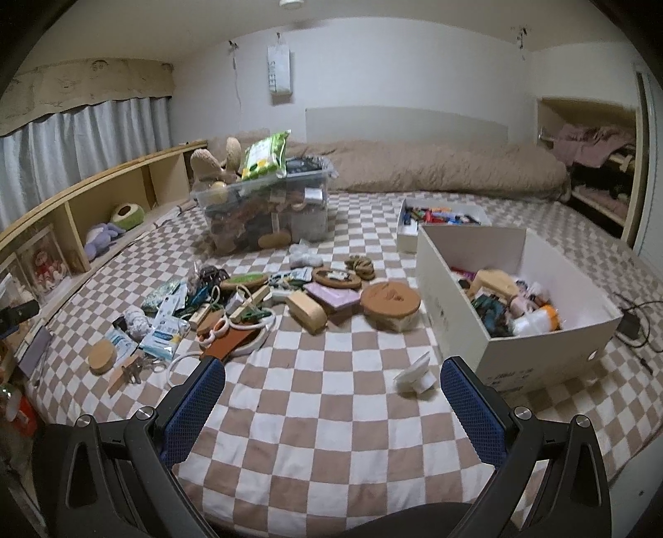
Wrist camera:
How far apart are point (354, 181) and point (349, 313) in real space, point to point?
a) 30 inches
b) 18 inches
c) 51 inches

a)

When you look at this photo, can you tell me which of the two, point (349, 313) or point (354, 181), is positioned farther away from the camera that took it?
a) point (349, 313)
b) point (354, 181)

b)

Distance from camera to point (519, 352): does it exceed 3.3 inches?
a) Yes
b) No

a)

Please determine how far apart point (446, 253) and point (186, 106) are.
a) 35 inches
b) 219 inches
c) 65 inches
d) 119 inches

c)

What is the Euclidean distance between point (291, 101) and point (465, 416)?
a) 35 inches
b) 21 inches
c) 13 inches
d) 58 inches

d)

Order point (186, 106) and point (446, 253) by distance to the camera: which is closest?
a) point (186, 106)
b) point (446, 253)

b)

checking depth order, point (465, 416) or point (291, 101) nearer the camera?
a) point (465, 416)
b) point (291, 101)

a)

